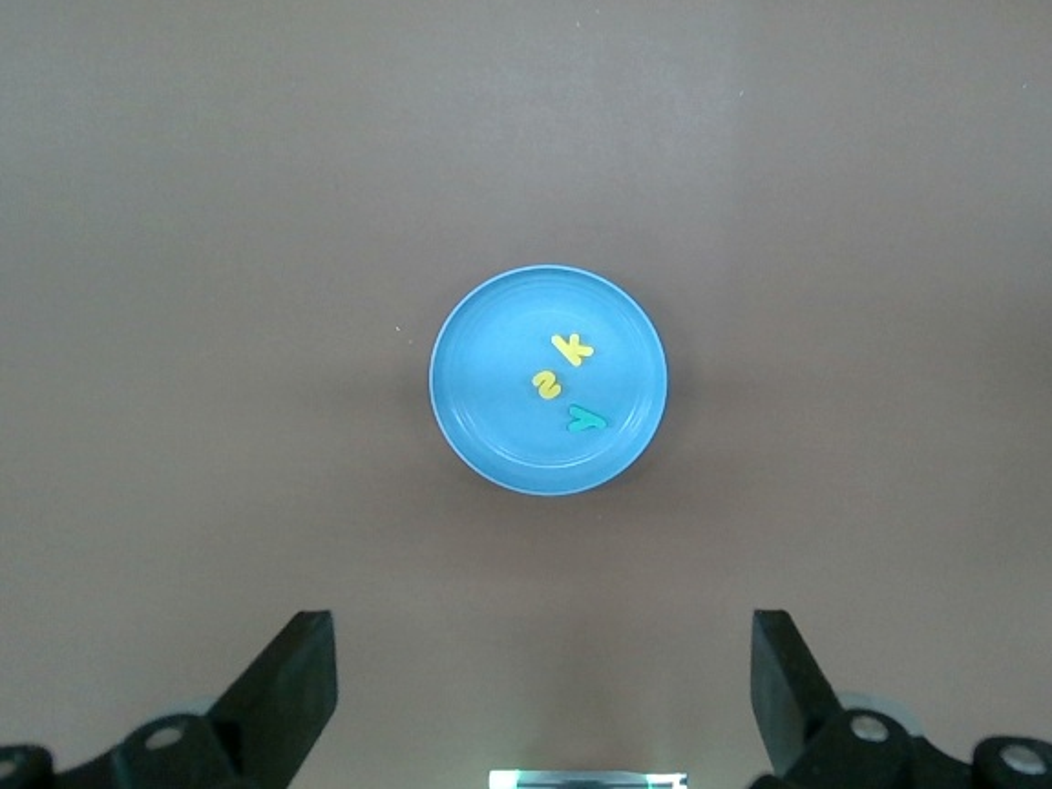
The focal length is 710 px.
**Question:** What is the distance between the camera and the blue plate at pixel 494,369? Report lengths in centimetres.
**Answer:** The camera sees the blue plate at pixel 494,369 at a depth of 60.6 cm.

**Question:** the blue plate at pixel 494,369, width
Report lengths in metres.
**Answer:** The width across the blue plate at pixel 494,369 works out to 0.198 m.

